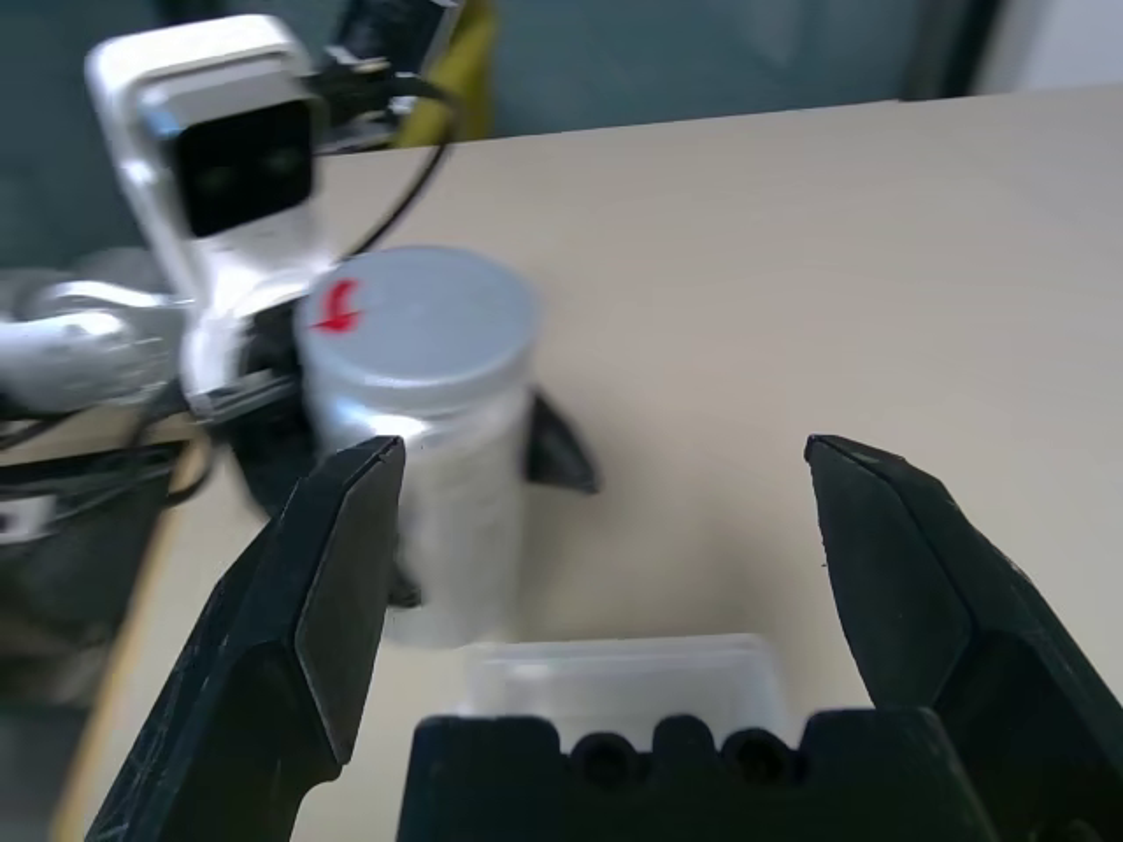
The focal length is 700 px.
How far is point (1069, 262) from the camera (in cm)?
44.7
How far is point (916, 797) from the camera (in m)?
0.055
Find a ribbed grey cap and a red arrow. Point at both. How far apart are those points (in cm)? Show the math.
Ribbed grey cap: pixel (427, 328), depth ≈ 14.7 cm
Red arrow: pixel (341, 320), depth ≈ 14.8 cm
Offset in the image plane ≈ 1.9 cm
Depth offset = 14.8 - 14.7 = 0.1 cm
Distance = √(offset in the image plane² + depth offset²) = √(1.9² + 0.1²) = 1.9 cm
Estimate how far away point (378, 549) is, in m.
0.106
